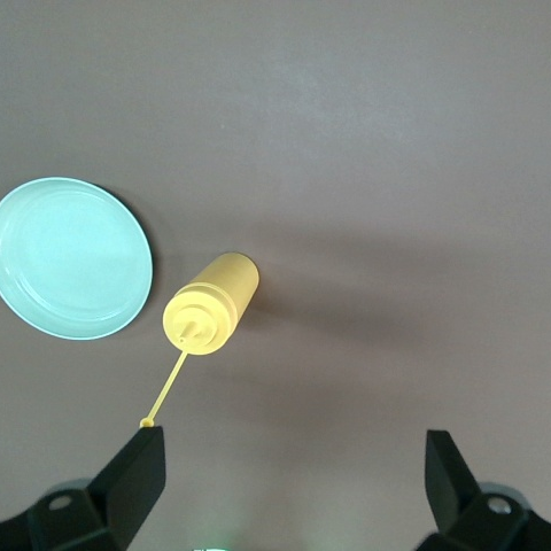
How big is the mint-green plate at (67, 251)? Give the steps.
Physical size ≈ 20.0 cm
Edges: (6, 196), (130, 320)
Size in pixels = √((130 − 6)² + (320 − 196)²) = 175 px
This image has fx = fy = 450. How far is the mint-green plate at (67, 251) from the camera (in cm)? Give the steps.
Distance from the camera = focal length × physical size / size in pixels = 450 × 20.0 / 175 = 51.4 cm
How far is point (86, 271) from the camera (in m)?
0.552
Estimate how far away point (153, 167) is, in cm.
52.4
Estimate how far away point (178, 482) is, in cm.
63.8
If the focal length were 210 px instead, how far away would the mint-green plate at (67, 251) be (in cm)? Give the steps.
Distance from the camera = focal length × physical size / size in pixels = 210 × 20.0 / 175 = 24.0 cm
